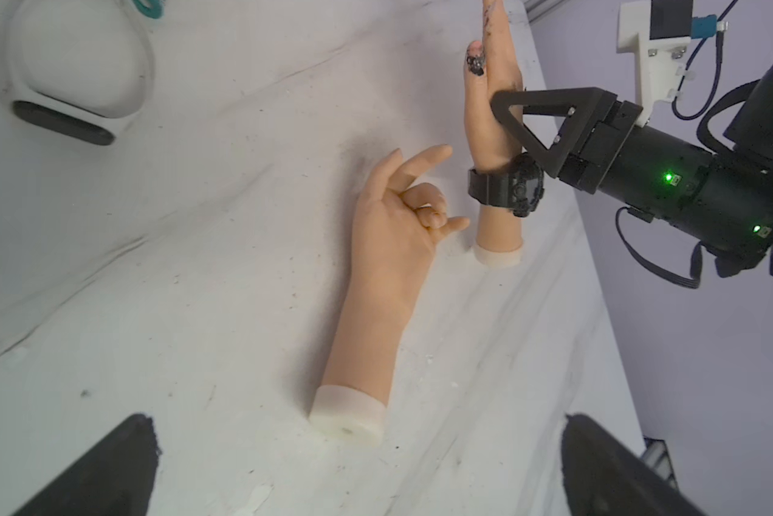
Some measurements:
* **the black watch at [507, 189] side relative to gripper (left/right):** Right
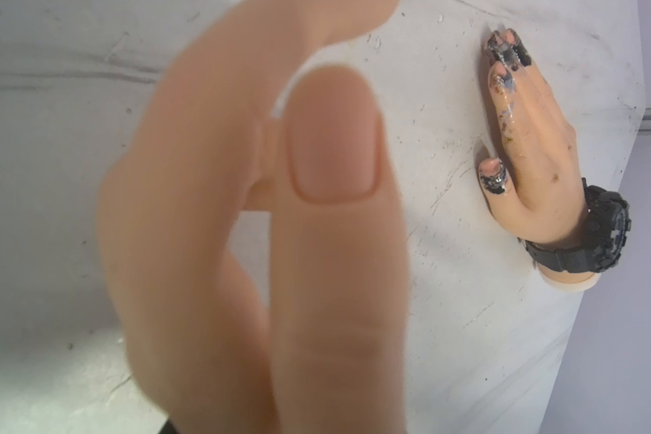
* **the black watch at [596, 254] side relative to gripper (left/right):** Right
